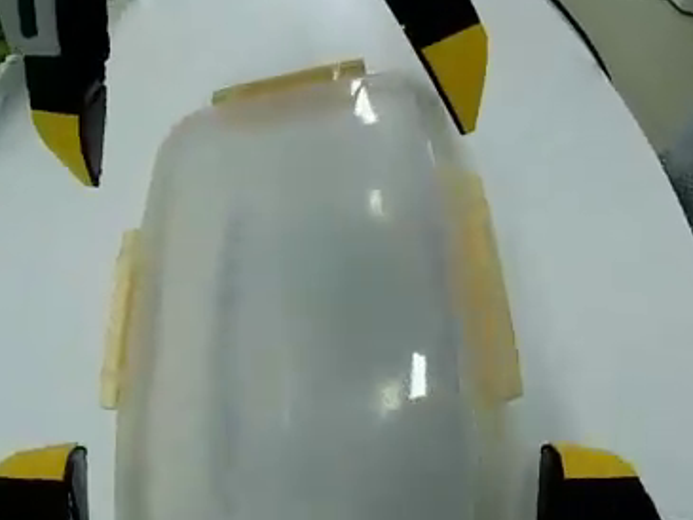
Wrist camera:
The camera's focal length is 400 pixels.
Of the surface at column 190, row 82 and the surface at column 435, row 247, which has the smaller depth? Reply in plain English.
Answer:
It's the surface at column 435, row 247.
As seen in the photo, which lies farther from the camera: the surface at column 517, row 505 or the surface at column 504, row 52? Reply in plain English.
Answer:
The surface at column 504, row 52 is farther.
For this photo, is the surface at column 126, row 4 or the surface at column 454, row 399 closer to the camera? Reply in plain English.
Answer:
The surface at column 454, row 399 sits closer.
